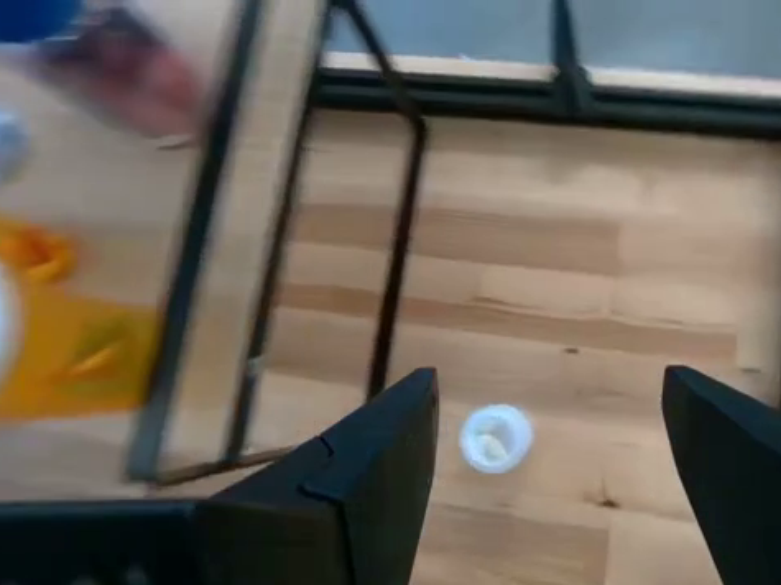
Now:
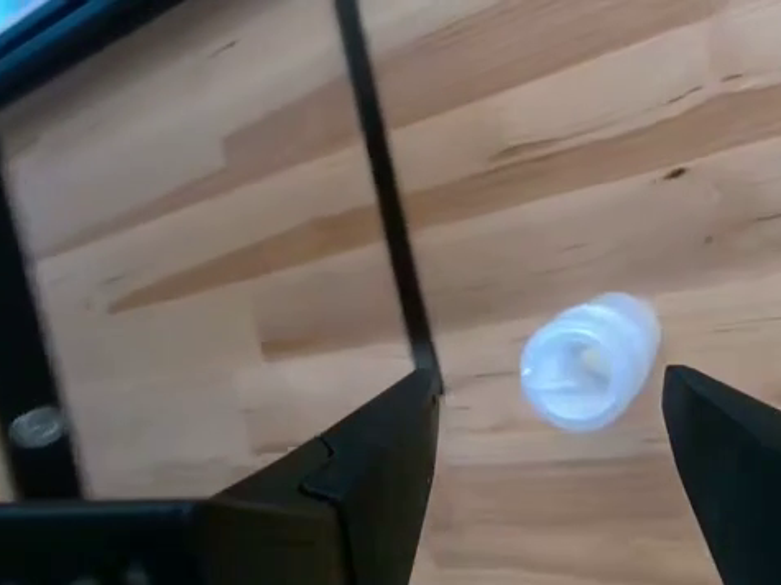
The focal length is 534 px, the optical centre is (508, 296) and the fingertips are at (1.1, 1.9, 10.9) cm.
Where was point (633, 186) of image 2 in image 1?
[547, 348]
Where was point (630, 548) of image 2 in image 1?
[472, 577]
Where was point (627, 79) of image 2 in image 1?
[563, 289]
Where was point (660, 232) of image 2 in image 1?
[552, 380]
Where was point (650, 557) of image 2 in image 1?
[480, 584]
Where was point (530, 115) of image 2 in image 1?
[500, 284]
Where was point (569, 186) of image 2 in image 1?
[510, 334]
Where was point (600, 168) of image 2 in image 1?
[532, 331]
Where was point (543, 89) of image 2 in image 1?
[514, 273]
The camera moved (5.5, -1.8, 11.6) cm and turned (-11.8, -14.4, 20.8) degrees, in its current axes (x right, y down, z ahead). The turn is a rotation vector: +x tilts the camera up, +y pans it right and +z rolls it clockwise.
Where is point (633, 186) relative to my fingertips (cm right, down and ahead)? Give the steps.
In image 1: (547, 348)
Lens distortion: small
With the camera's turn undone = (547, 348) rotated by (11.8, 14.4, -20.8) degrees = (682, 196)
Parallax in x = 682 - 633 = 49 px
Pixels from centre = 682 - 508 = 174 px
Depth = (focal length × move right - pixels from centre × move ahead) / parallax = (534 × 5.5 - 174 × 11.6) / 49 = (2937 - 2018.4) / 49 = 918.6 / 49 = 18.7 cm
Right of the camera = (x - centre x) × depth / focal length = (633 - 508) × 18.7 / 534 = 4.4 cm
Down from the camera = (y - centre y) × depth / focal length = (186 - 296) × 18.7 / 534 = -3.9 cm
Offset = (right, down, depth) - fingertips = (4.4, -3.9, 18.7) - (1.1, 1.9, 10.9) = (3.3, -5.8, 7.8) cm
Is that point where the fingertips would close? no
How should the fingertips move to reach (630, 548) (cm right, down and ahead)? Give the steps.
In image 1: (472, 577)
Lens distortion: small
With the camera's turn undone = (472, 577) rotated by (11.8, 14.4, -20.8) degrees = (682, 429)
Parallax in y = 429 - 548 = -119 px
Pixels from centre = 429 - 296 = 133 px
Depth = (focal length × move down - pixels from centre × move ahead) / parallax = (534 × (-1.8) - 133 × 11.6) / (-119) = (-961.2 - 1542.8) / (-119) = -2504 / (-119) = 21.0 cm
Right of the camera = (x - centre x) × depth / focal length = (630 - 508) × 21.0 / 534 = 4.8 cm
Down from the camera = (y - centre y) × depth / focal length = (548 - 296) × 21.0 / 534 = 9.9 cm
Offset = (right, down, depth) - fingertips = (4.8, 9.9, 21.0) - (1.1, 1.9, 10.9) = (3.7, 8.0, 10.1) cm
Is that point where the fingertips would close? no
